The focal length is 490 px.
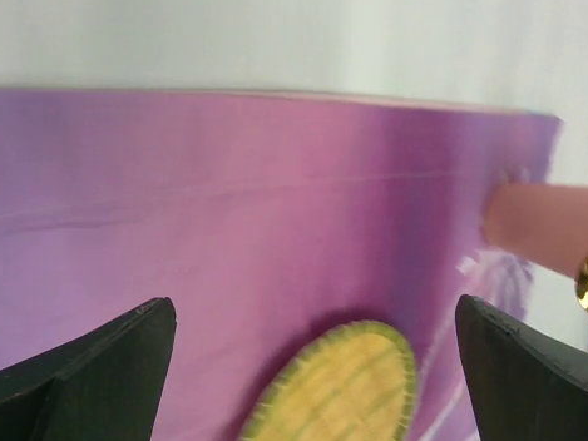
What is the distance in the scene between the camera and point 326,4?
0.279 meters

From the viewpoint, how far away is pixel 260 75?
262 millimetres

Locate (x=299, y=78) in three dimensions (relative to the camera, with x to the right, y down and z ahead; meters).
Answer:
(0.003, -0.079, 0.278)

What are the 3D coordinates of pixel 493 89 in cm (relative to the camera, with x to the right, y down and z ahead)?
(16.4, -10.7, 40.0)

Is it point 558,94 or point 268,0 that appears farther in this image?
point 558,94

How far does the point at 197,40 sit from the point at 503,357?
0.197 m

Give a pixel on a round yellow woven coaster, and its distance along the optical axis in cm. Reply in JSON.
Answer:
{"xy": [326, 431], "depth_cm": 35.2}

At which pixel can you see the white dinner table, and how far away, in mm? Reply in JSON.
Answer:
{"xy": [278, 8], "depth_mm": 261}

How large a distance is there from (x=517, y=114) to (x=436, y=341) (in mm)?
214

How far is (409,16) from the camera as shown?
32.2 cm

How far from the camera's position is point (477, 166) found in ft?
1.335

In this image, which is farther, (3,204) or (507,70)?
(507,70)

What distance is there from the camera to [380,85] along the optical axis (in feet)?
1.048

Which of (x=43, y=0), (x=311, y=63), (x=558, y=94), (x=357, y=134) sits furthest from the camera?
(x=558, y=94)

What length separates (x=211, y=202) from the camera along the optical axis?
10.15 inches

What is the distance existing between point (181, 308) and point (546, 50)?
39.4 cm

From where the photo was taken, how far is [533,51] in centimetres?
42.7

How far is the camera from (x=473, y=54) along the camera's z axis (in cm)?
37.3

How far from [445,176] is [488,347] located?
28.1 centimetres
